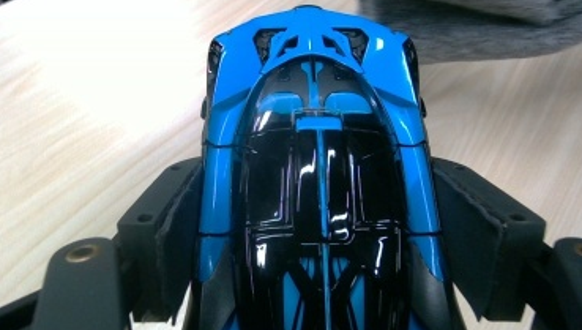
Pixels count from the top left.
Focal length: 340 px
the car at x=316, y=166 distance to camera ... 8.1 cm
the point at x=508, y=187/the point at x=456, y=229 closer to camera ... the point at x=456, y=229
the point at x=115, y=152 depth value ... 22.1 cm
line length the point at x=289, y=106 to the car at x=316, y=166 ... 1.8 cm
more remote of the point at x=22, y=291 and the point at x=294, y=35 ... the point at x=22, y=291
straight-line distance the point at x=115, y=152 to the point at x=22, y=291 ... 9.1 cm
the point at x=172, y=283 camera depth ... 7.1 cm
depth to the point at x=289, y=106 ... 8.8 cm
